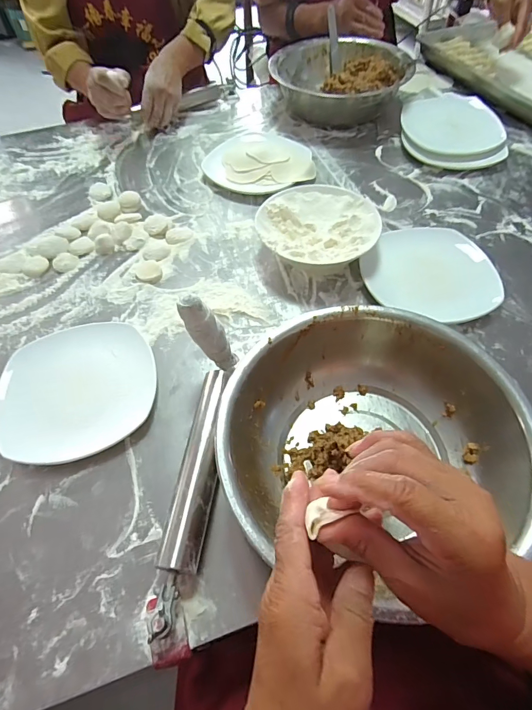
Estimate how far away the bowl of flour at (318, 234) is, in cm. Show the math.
Edges: (255, 229), (382, 229)
Real size ≈ 18.8 cm
Apparent size = 382 - 255 = 127 px
Focal length ≈ 400 px
Depth = focal length · real size / apparent size = 400 · 18.8 / 127 = 59.2 cm
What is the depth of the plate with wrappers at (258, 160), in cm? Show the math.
Edges: (200, 165), (315, 165)
Real size ≈ 20.7 cm
Apparent size = 315 - 200 = 115 px
Depth = focal length · real size / apparent size = 400 · 20.7 / 115 = 72.0 cm
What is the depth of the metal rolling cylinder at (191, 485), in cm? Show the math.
Edges: (224, 372), (174, 572)
Real size ≈ 21.4 cm
Apparent size = √((224 - 174)² + (572 - 372)²) = 206 px
Depth = focal length · real size / apparent size = 400 · 21.4 / 206 = 41.6 cm
